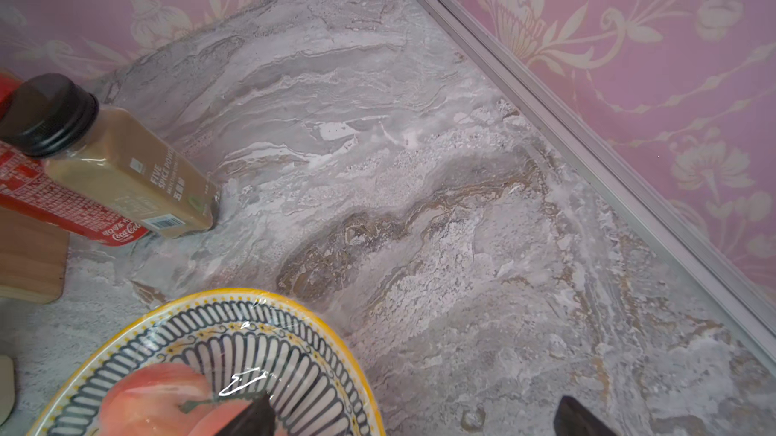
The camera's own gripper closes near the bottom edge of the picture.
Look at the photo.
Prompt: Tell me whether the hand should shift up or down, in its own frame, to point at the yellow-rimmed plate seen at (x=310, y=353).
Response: In gripper coordinates, the vertical direction toward the yellow-rimmed plate seen at (x=310, y=353) is down.

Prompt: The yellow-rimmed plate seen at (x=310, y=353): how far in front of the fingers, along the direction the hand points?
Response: Along the tool axis, the yellow-rimmed plate seen at (x=310, y=353) sits beyond the tool tip by 6.6 centimeters.

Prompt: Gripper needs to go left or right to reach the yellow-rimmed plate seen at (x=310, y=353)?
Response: The side of the gripper that the yellow-rimmed plate seen at (x=310, y=353) is on is the left.

